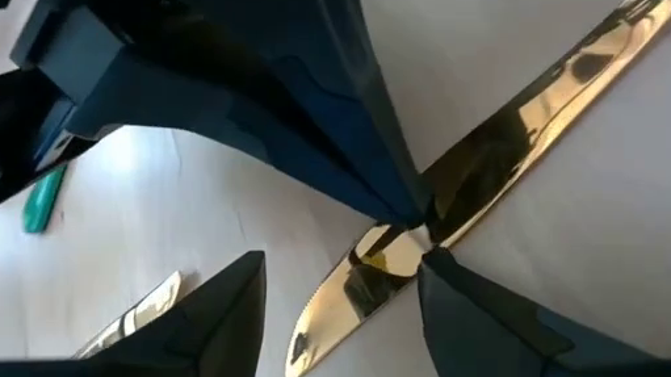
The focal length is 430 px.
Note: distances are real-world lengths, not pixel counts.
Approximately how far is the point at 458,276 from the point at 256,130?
5.9 centimetres

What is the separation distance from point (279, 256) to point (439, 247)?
0.053 meters

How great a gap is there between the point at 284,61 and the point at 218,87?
0.056ft

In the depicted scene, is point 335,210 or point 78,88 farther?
point 335,210

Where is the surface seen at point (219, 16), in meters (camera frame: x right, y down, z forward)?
(-0.025, -0.037, 0.090)

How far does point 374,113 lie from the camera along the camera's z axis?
4.04 inches

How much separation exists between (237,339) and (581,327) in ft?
0.178

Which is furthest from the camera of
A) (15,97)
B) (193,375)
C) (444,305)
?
(15,97)

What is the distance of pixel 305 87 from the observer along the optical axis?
10.1 cm

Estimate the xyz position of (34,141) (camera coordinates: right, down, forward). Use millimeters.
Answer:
(-83, -13, 112)

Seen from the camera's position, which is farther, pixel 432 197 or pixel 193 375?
pixel 432 197

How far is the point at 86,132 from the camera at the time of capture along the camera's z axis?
0.105m

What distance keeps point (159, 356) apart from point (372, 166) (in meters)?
0.066

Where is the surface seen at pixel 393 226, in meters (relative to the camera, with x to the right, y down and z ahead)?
(0.016, 0.010, 0.118)

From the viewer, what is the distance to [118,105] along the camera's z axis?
10.0 cm

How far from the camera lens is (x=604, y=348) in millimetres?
62

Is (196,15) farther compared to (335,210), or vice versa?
(335,210)

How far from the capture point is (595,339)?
0.211ft

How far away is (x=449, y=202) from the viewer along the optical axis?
0.368 ft

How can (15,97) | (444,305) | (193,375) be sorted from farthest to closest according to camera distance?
(15,97) > (444,305) > (193,375)

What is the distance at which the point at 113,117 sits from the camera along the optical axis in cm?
10.3

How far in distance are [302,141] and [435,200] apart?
1.50 inches

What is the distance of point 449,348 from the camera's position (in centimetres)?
8.8
